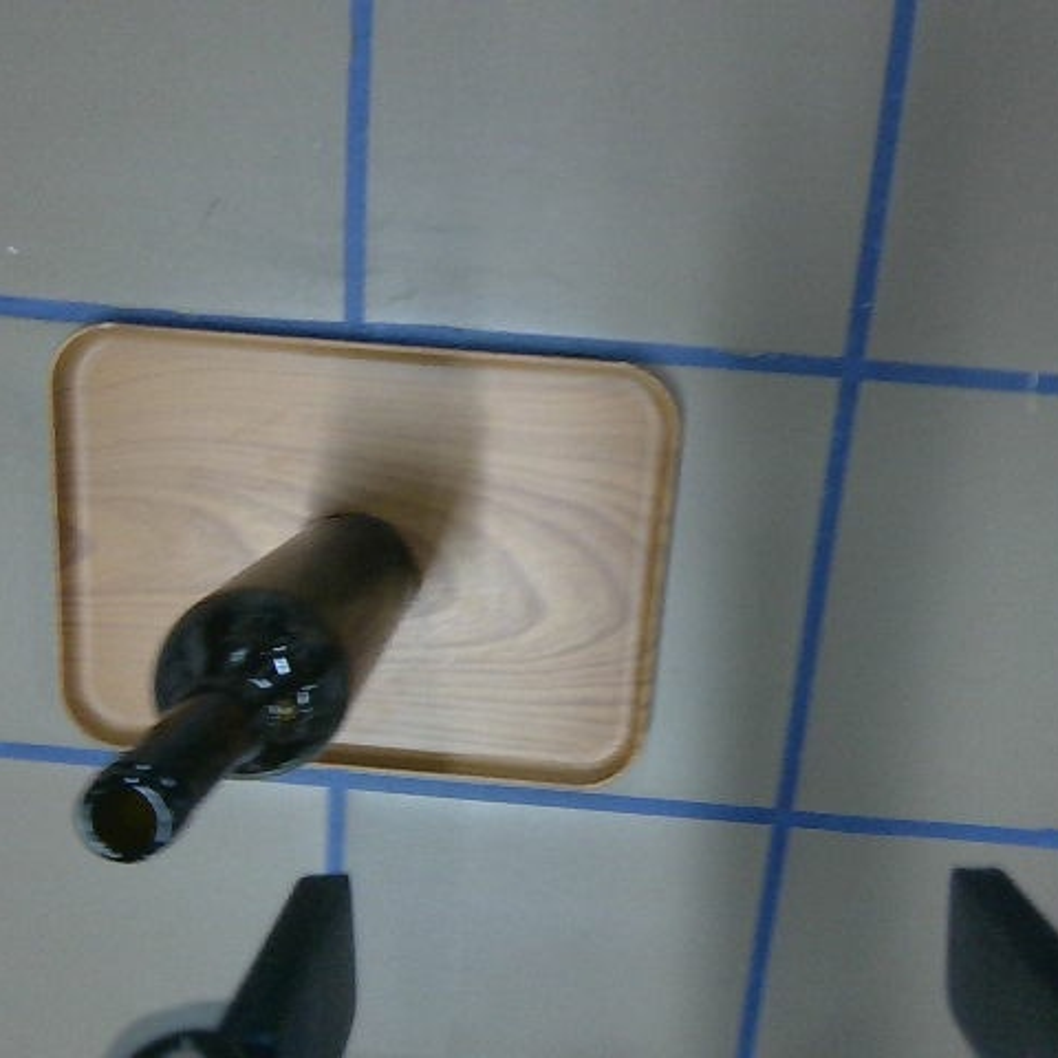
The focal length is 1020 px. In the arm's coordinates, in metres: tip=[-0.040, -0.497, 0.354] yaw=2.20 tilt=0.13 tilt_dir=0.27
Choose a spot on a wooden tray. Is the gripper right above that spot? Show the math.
Wooden tray: at (519, 468)
Going straight down, the gripper lands at: (622, 488)
Offset right in the image: about -0.052 m
Offset up in the image: about 0.010 m
Image right, in the arm's axes = (cos(yaw), sin(yaw)) = (cos(2.20), sin(2.20)) = (-0.589, 0.808)
Image up, in the arm's axes = (-sin(yaw), cos(yaw)) = (-0.808, -0.589)
Move = offset right * image right + offset up * image up = -0.052 * (-0.589, 0.808) + 0.010 * (-0.808, -0.589) = (0.023, -0.048) m
Target = tip + move = (-0.040, -0.497) + (0.023, -0.048) = (-0.017, -0.545) m
Distance to move = sqrt(0.023^2 + (-0.048)^2) = 0.053 m
Lined up (within 0.02 m)? 0.053 >= 0.02, so no
